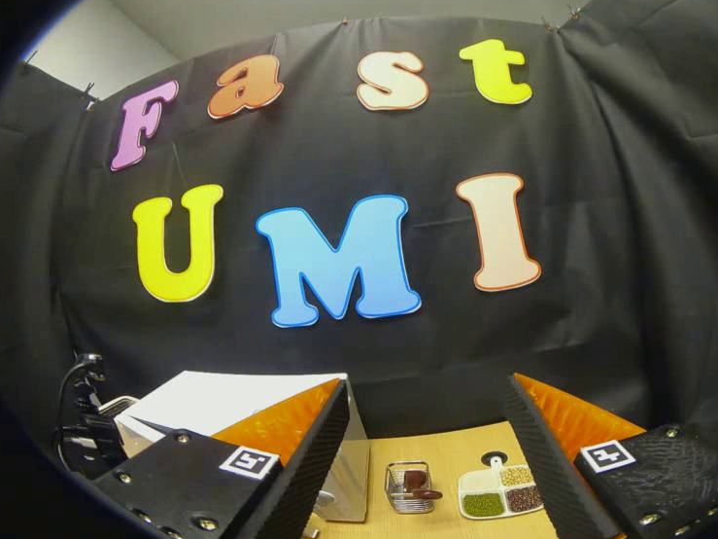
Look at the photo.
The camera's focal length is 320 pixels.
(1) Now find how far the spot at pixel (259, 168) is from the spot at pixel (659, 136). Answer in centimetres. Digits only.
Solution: 96.4
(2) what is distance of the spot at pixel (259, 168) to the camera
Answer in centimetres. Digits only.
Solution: 67.4
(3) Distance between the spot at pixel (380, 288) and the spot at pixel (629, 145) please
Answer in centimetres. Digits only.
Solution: 73.8
